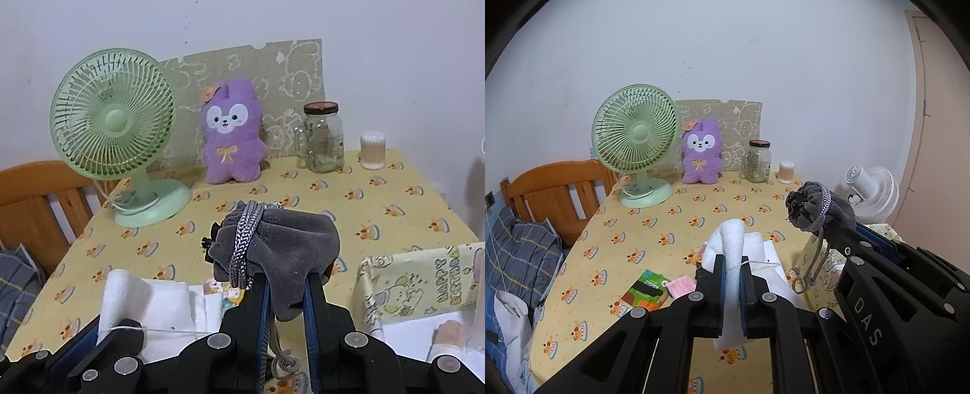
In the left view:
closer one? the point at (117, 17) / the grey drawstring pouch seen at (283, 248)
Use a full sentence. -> Of the point at (117, 17) and the grey drawstring pouch seen at (283, 248), nearest the camera position is the grey drawstring pouch seen at (283, 248).
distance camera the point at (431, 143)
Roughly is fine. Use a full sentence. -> The camera is separated from the point at (431, 143) by 67 cm.
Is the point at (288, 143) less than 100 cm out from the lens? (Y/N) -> Y
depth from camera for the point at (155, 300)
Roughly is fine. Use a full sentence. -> The point at (155, 300) lies at roughly 15 cm from the camera.
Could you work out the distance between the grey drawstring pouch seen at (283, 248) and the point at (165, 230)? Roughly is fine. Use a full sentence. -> In the real scene, the grey drawstring pouch seen at (283, 248) and the point at (165, 230) are separated by 43 cm, point to point.
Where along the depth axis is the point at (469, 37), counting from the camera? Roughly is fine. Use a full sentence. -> Relative to the camera, the point at (469, 37) sits at a depth of 52 cm.
